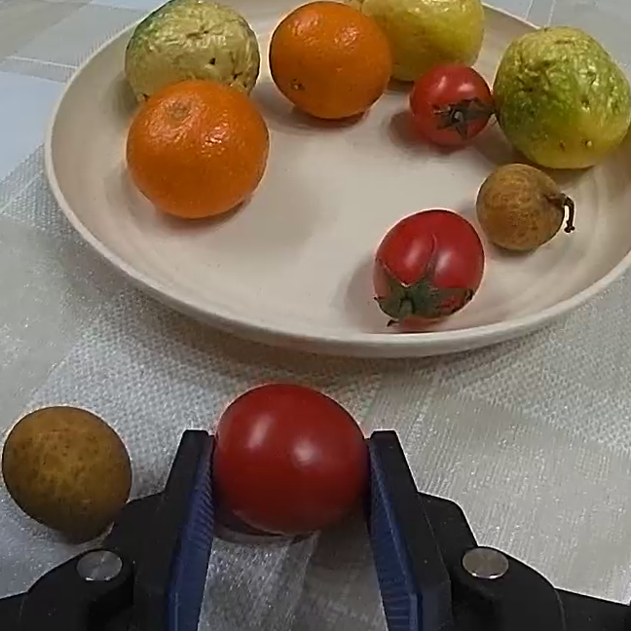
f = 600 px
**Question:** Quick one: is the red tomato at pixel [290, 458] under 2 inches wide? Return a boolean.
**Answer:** True

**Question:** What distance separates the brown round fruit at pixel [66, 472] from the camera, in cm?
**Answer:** 10.4 centimetres

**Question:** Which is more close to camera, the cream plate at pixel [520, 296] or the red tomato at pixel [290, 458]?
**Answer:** The red tomato

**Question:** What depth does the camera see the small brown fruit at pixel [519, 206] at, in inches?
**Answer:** 5.9 inches

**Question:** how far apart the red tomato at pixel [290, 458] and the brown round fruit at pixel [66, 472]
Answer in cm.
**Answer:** 4.2 centimetres

